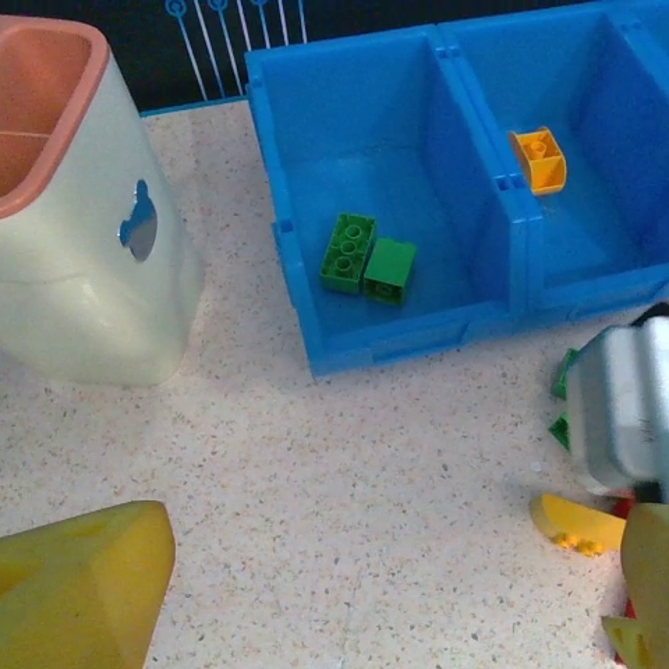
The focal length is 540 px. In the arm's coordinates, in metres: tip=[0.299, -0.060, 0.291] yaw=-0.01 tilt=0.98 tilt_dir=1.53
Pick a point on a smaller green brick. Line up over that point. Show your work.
Smaller green brick: at (556, 425)
Where the gripper would land: (377, 606)
Gap right in the picture ≈ 0.126 m
Gap up in the picture ≈ 0.117 m
Picture right, in the arm's axes = (cos(yaw), sin(yaw)) = (cos(-0.01), sin(-0.01)) = (1.000, -0.010)
Picture up, in the arm's axes = (-sin(yaw), cos(yaw)) = (0.010, 1.000)
Move = gap right × picture right + gap up × picture up = 0.126 × (1.000, -0.010) + 0.117 × (0.010, 1.000) = (0.127, 0.116) m
Target = tip + move = (0.299, -0.060) + (0.127, 0.116) = (0.426, 0.056) m
Distance to move = √(0.127² + 0.116²) = 0.172 m
Lined up already (within 0.02 m)? 0.172 ≥ 0.02, so no
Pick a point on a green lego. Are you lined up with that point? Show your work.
Green lego: at (389, 268)
Where the gripper would land: (377, 606)
Gap right in the picture ≈ 0.004 m
Gap up in the picture ≈ 0.230 m
Picture right, in the arm's axes = (cos(yaw), sin(yaw)) = (cos(-0.01), sin(-0.01)) = (1.000, -0.010)
Picture up, in the arm's axes = (-sin(yaw), cos(yaw)) = (0.010, 1.000)
Move = gap right × picture right + gap up × picture up = 0.004 × (1.000, -0.010) + 0.230 × (0.010, 1.000) = (0.006, 0.230) m
Target = tip + move = (0.299, -0.060) + (0.006, 0.230) = (0.305, 0.170) m
Distance to move = √(0.006² + 0.230²) = 0.230 m
Lined up (within 0.02 m)? 0.230 ≥ 0.02, so no
